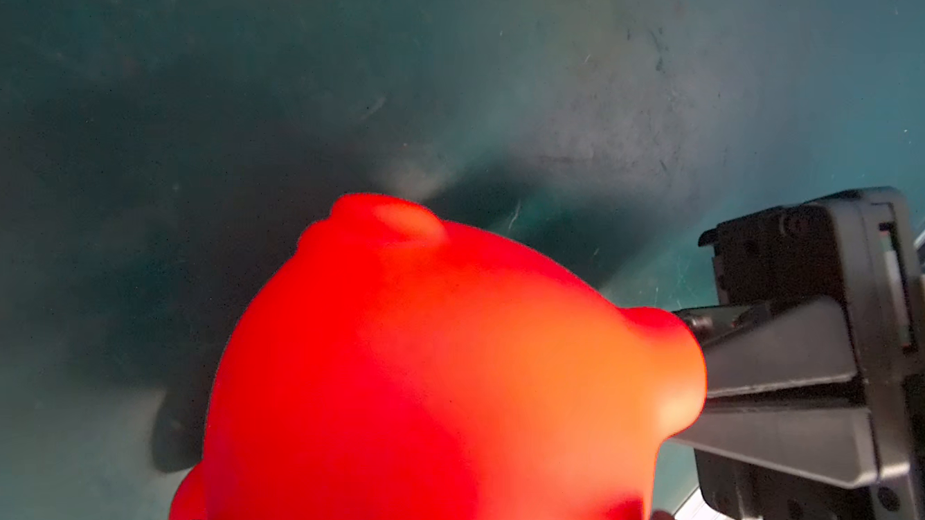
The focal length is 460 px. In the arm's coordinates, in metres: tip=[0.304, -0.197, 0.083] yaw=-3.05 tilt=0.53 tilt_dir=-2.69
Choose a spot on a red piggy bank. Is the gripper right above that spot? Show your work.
Red piggy bank: at (444, 411)
Where the gripper would land: (426, 504)
Error right in the image ~ -0.002 m
Error up in the image ~ 0.027 m
Image right, in the arm's axes = (cos(yaw), sin(yaw)) = (cos(-3.05), sin(-3.05)) = (-0.996, -0.091)
Image up, in the arm's axes = (-sin(yaw), cos(yaw)) = (0.091, -0.996)
Move = error right * image right + error up * image up = -0.002 * (-0.996, -0.091) + 0.027 * (0.091, -0.996) = (0.004, -0.027) m
Goal = tip + move = (0.304, -0.197) + (0.004, -0.027) = (0.308, -0.224) m
Length of the move = sqrt(0.004**2 + (-0.027)**2) = 0.027 m
Lined up (within 0.02 m)? 0.027 >= 0.02, so no
